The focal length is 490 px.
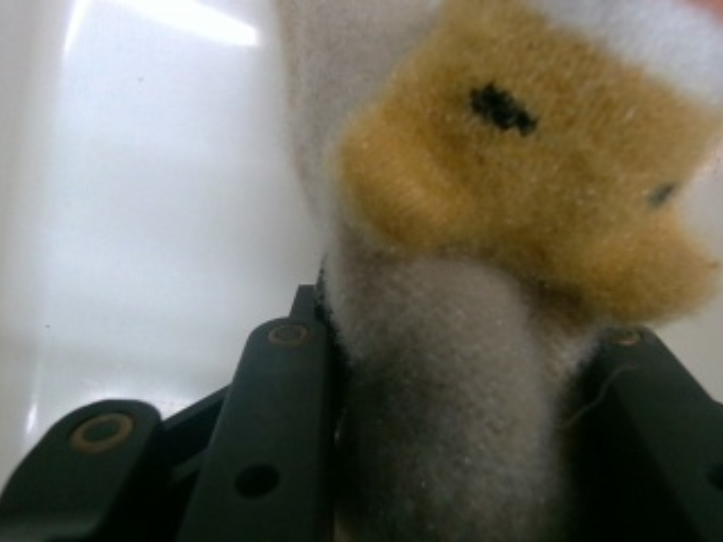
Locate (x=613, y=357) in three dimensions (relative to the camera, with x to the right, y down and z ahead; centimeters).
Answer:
(3.8, 1.3, 7.2)

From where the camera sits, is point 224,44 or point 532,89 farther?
point 224,44

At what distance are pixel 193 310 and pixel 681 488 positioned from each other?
110mm

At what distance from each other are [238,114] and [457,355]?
3.62 inches

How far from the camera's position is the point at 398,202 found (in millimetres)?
66

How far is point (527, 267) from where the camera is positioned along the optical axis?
0.224ft

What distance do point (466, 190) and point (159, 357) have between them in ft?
0.312

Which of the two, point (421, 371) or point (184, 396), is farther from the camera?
point (184, 396)

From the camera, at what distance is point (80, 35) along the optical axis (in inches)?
4.69

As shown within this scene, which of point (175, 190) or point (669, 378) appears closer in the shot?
point (669, 378)

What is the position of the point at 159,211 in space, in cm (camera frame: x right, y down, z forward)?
(-5.0, -1.5, 12.5)

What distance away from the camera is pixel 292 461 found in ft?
0.182

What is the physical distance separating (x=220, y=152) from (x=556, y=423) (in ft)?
0.333

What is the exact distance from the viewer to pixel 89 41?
0.120m

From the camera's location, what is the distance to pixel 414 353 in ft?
0.224

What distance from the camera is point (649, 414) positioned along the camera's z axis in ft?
0.197

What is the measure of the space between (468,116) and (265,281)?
0.270ft

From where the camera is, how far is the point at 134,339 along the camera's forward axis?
0.125 m

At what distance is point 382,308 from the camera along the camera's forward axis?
71mm

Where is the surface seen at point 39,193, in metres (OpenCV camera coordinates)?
(-0.076, -0.018, 0.119)

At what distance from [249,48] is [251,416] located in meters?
0.100
